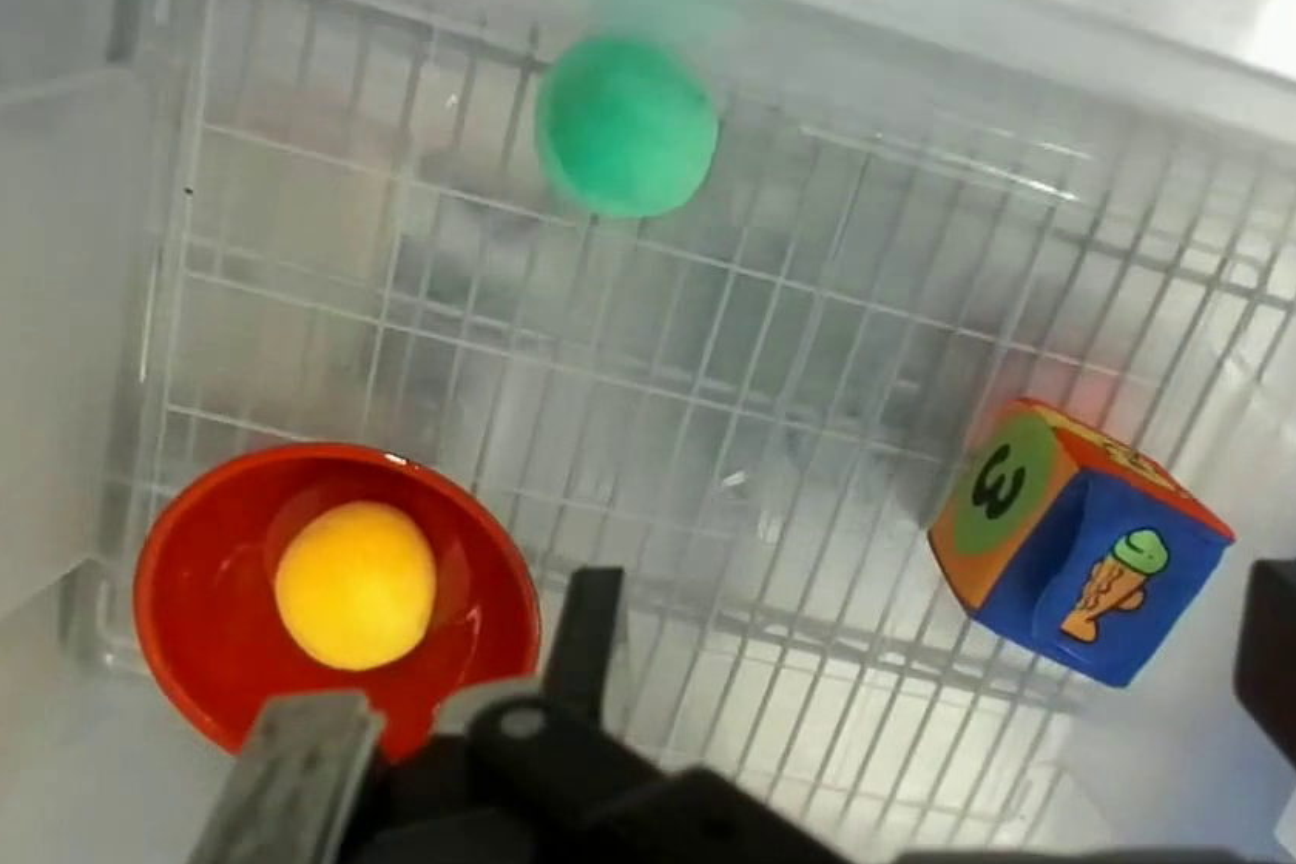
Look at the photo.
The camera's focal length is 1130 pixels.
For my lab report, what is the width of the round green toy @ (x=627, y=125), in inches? 2.5
